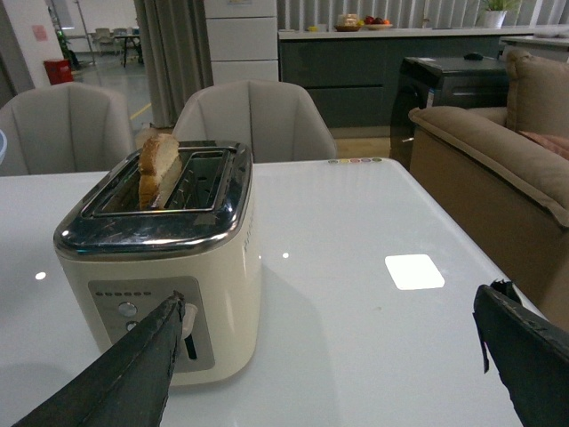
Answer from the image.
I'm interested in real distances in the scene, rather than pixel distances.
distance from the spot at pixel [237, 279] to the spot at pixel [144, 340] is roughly 22.6 cm
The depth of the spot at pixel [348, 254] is 56.2 cm.
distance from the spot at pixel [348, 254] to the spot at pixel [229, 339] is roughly 29.1 cm
